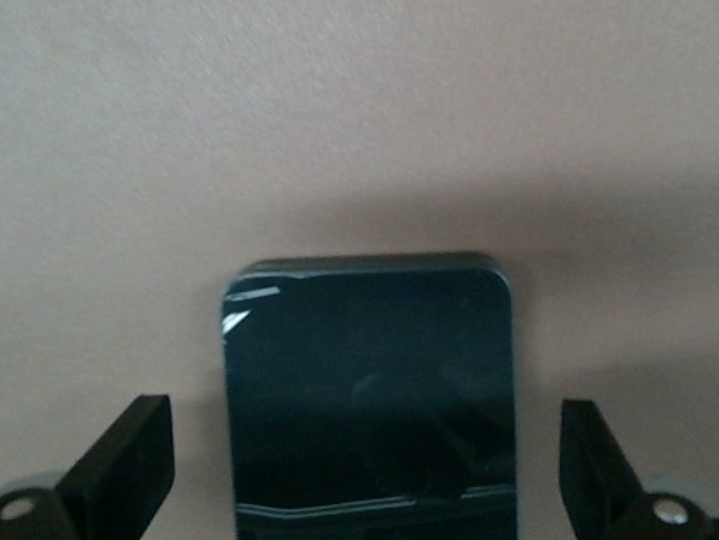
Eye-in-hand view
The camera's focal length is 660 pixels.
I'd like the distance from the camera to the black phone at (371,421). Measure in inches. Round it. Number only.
7
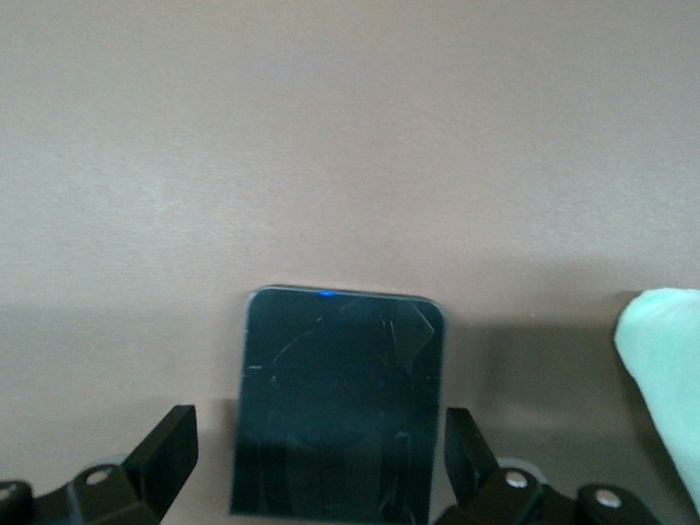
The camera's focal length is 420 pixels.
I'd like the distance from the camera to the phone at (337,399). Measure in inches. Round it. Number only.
6
